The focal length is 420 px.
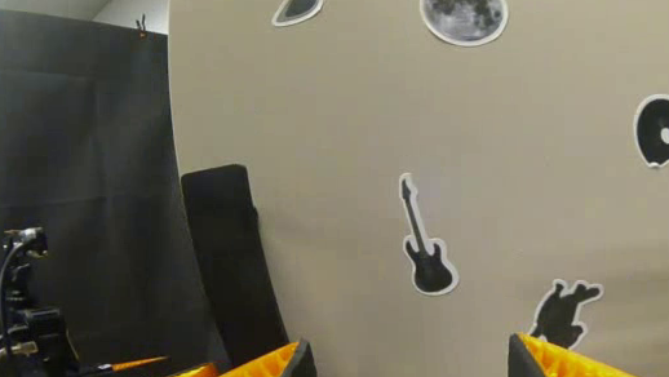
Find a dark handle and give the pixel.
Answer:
[233, 262]

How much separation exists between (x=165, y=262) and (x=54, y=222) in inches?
15.15

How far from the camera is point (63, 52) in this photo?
0.969 meters

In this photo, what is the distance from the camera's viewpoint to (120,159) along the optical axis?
2.953 ft

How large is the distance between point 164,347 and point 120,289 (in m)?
0.199

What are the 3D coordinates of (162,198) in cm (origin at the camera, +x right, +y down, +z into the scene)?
(-38.5, 3.0, 86.6)

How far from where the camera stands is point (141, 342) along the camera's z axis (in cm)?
94.0

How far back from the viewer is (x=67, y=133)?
0.965 meters

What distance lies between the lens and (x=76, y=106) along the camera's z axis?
0.950 metres

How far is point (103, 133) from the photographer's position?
91.5 centimetres

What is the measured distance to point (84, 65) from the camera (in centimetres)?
93.4

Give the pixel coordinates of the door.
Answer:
(477, 198)

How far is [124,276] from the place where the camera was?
93.5cm

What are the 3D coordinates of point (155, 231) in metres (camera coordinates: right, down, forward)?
(-0.416, 0.118, 0.893)

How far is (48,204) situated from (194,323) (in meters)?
0.551
